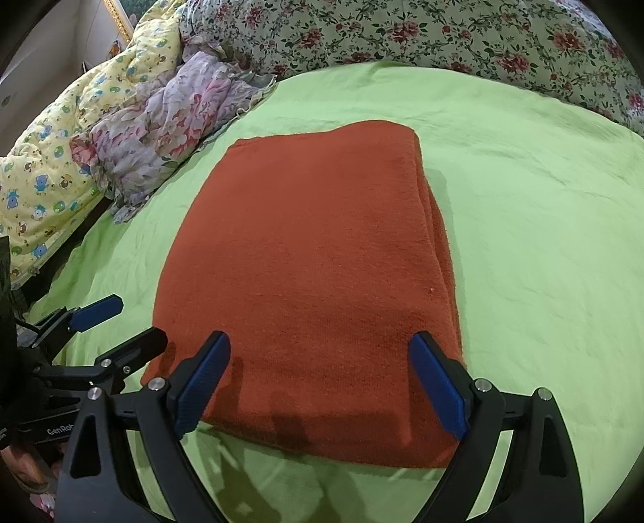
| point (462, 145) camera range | 212 mm |
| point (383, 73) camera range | 288 mm |
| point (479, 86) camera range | 219 mm |
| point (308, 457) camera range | 120 mm |
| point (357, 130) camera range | 207 mm |
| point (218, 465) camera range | 127 mm |
